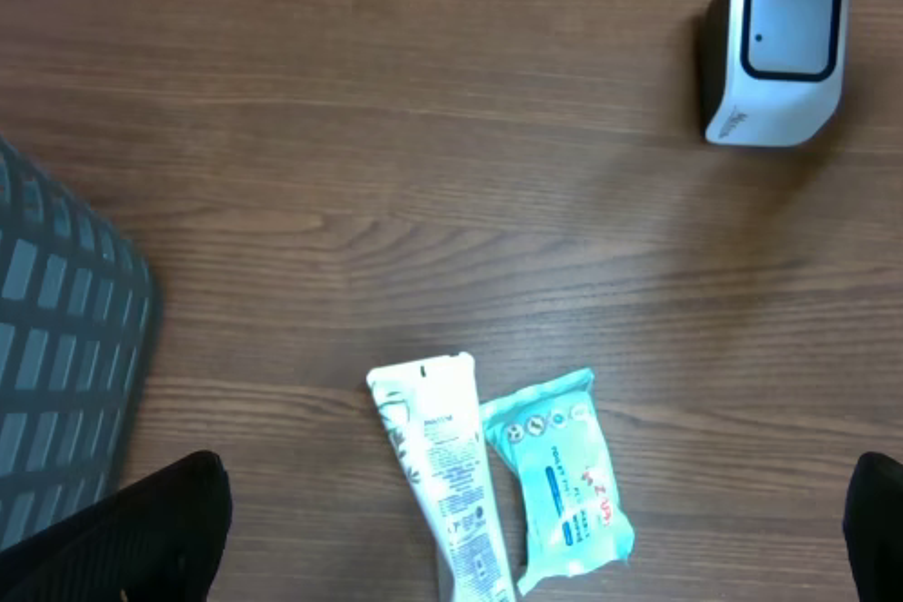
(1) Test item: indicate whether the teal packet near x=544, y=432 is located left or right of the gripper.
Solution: Right, that's it.
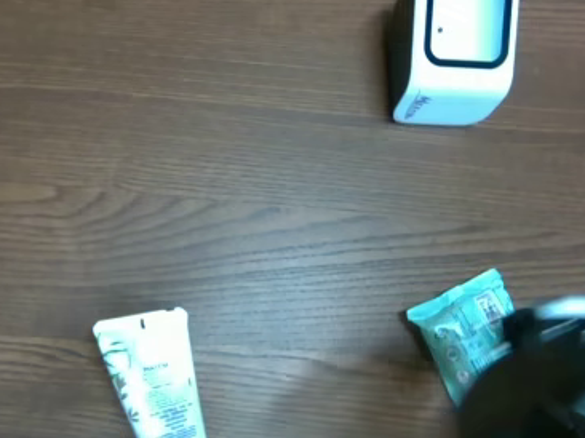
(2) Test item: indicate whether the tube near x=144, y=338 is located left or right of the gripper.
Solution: Left, that's it.
